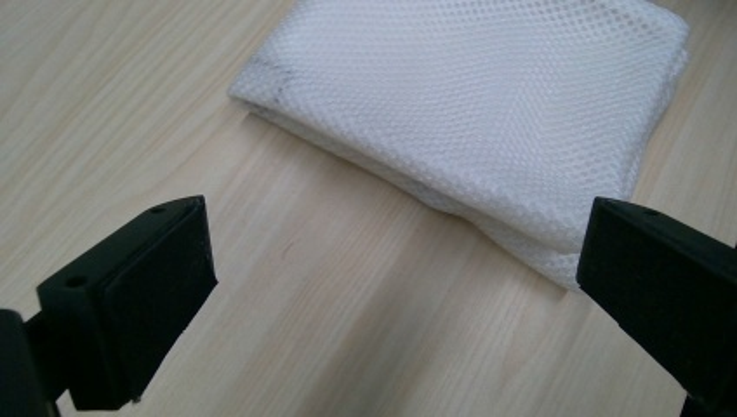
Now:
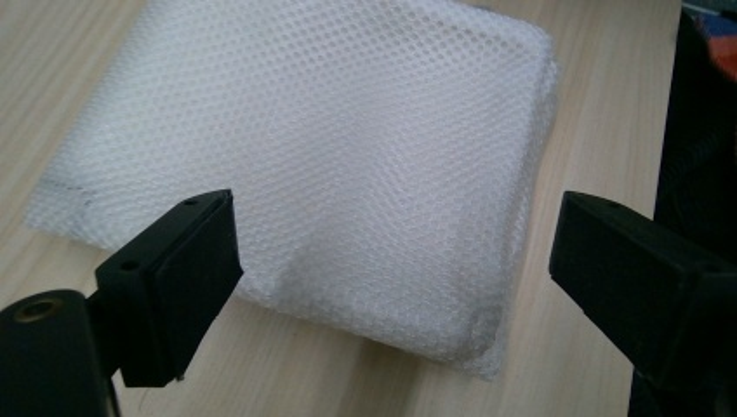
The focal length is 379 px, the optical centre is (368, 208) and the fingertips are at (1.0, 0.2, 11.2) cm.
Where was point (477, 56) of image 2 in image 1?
[617, 33]
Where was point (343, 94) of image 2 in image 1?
[496, 43]
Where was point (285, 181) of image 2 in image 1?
[442, 98]
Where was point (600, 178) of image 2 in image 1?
[703, 163]
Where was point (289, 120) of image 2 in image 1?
[449, 54]
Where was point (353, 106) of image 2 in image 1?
[504, 54]
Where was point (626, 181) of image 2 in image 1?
[727, 171]
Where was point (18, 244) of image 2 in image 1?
[202, 115]
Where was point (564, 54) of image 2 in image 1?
[690, 48]
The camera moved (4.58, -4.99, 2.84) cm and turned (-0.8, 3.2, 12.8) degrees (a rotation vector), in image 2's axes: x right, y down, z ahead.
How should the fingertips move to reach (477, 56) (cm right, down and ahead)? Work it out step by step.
In image 1: (617, 33)
Lens distortion: small
Without the rotation = (617, 33) rotated by (0.8, -3.2, -12.8) degrees = (546, -15)
Disparity in y = -15 − 56 = -71 px
Pixels from centre = -15 − 208 = -223 px
Depth = (focal length × move down − pixels from centre × move ahead) ÷ disparity = (379 × (-4.99) − (-223) × 2.84) ÷ (-71) = (-1891.21 − (-633.32)) ÷ (-71) = -1257.89 ÷ (-71) = 17.7 cm
Right of the camera = (x − centre x) × depth ÷ focal length = (477 − 368) × 17.7 ÷ 379 = 5.1 cm
Down from the camera = (y − centre y) × depth ÷ focal length = (56 − 208) × 17.7 ÷ 379 = -7.1 cm
Offset = (right, down, depth) − fingertips = (5.1, -7.1, 17.7) − (1.0, 0.2, 11.2) = (4.1, -7.3, 6.5) cm
Between the fingers? no
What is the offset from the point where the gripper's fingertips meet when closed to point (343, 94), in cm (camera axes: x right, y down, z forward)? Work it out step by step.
In image 1: (496, 43)
Lens distortion: small
Without the rotation = (496, 43) rotated by (0.8, -3.2, -12.8) degrees = (434, 17)
Disparity in x = 434 − 343 = 91 px
Pixels from centre = 434 − 368 = 66 px
Depth = (focal length × move right − pixels from centre × move ahead) ÷ disparity = (379 × 4.58 − 66 × 2.84) ÷ 91 = (1735.82 − 187.44) ÷ 91 = 1548.38 ÷ 91 = 17.0 cm
Right of the camera = (x − centre x) × depth ÷ focal length = (343 − 368) × 17.0 ÷ 379 = -1.1 cm
Down from the camera = (y − centre y) × depth ÷ focal length = (94 − 208) × 17.0 ÷ 379 = -5.1 cm
Offset = (right, down, depth) − fingertips = (-1.1, -5.1, 17.0) − (1.0, 0.2, 11.2) = (-2.1, -5.3, 5.8) cm
Between the fingers? no
